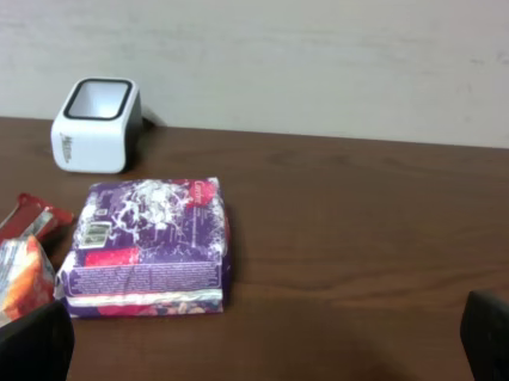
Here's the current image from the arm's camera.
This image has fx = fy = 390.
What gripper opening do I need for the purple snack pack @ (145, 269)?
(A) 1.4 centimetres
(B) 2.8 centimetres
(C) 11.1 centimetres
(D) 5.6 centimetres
(C)
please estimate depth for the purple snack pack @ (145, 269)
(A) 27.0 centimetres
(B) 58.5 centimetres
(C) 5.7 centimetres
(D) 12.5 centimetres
(A)
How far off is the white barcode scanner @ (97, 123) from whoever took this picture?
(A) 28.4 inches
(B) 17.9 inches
(B)
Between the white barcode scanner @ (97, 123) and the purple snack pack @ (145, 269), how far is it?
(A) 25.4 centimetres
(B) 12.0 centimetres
(A)
